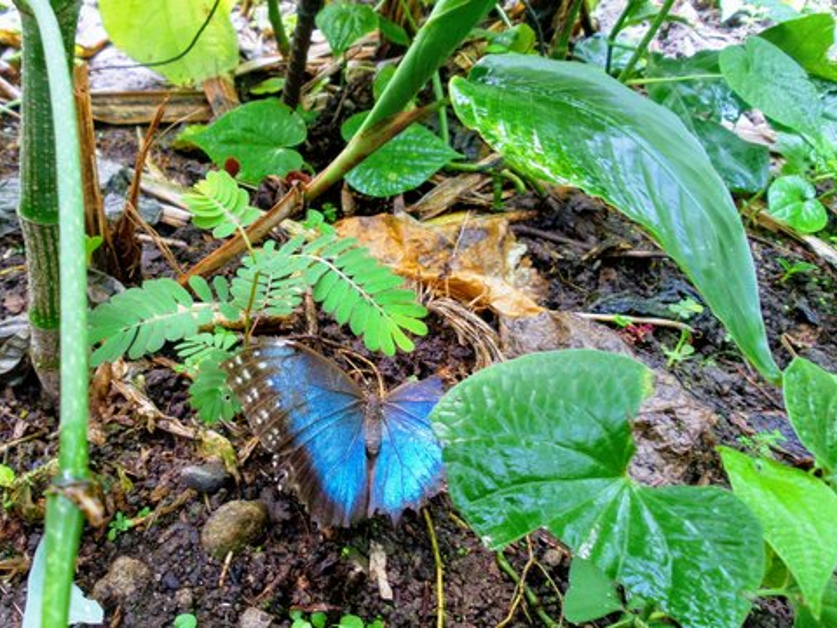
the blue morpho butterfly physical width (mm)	107
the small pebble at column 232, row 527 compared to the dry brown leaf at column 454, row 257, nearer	small pebble
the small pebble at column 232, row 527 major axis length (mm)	34
